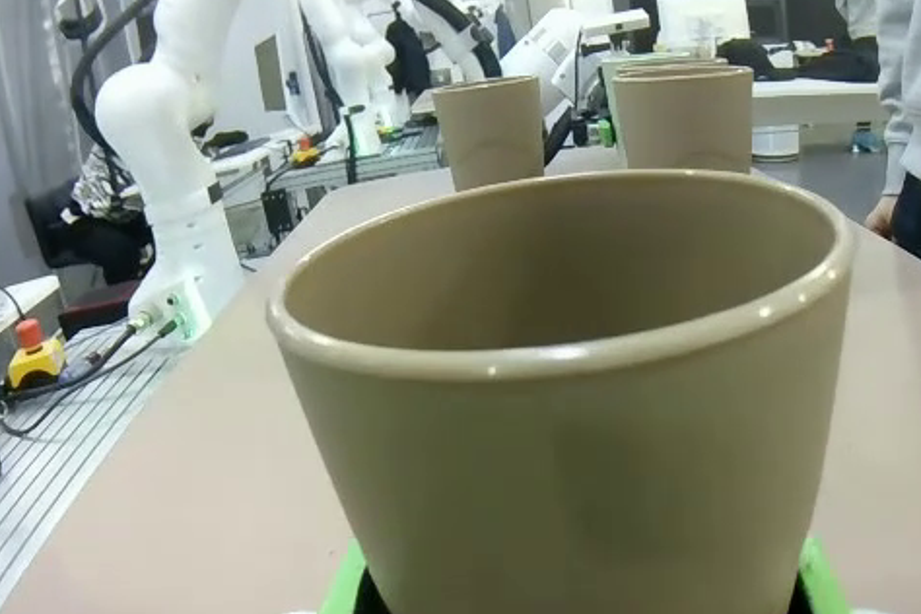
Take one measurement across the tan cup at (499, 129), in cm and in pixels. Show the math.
Actual size ≈ 7.7 cm
Edges: (444, 140), (541, 122)
Apparent size = √((541 - 444)² + (140 - 122)²) = 99 px
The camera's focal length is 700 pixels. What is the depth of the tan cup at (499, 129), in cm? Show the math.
Distance = focal length · actual size / apparent size = 700 · 7.7 / 99 = 54.4 cm
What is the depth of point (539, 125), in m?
0.54
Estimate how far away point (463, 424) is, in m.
0.07
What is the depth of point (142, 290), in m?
0.92
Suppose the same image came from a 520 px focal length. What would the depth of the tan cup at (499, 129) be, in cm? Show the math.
Distance = focal length · actual size / apparent size = 520 · 7.7 / 99 = 40.4 cm
